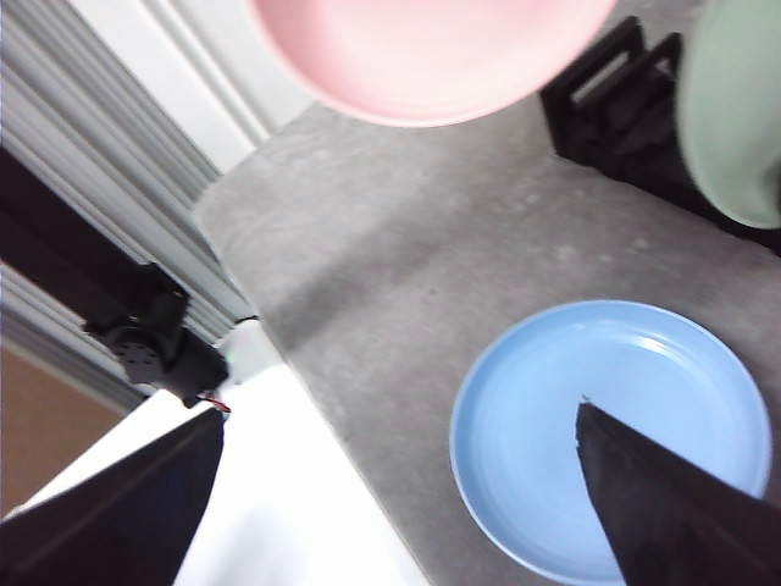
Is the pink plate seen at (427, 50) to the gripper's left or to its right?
From what I can see, right.
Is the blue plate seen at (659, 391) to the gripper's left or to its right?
From what I can see, right.
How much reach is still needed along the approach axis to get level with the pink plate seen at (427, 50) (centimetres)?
25.7 centimetres along the approach axis.
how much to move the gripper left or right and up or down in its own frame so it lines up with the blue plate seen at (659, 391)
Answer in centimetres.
Shift 17.4 centimetres to the right and 12.6 centimetres down.
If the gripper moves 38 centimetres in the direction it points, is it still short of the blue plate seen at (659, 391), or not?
no
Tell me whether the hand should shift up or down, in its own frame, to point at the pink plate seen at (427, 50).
For pointing at the pink plate seen at (427, 50), the required vertical shift in the gripper's own frame is up.
